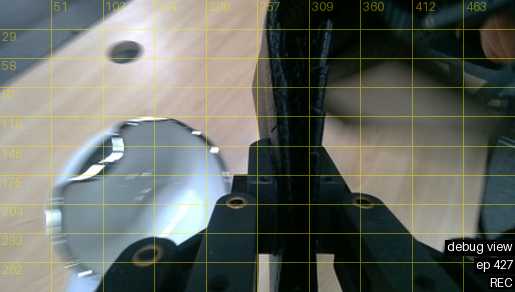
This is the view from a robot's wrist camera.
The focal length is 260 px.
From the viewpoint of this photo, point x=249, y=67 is 39.2 cm away.
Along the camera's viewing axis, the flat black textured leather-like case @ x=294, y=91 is 8.2 cm out.
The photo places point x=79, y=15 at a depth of 126.4 cm.
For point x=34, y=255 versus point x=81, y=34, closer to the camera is point x=34, y=255.
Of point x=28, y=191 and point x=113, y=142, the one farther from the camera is point x=28, y=191.
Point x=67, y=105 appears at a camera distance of 34.5 cm.
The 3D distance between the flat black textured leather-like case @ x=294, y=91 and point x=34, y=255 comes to 31.6 cm.
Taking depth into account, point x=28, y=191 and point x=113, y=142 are 18.1 cm apart.
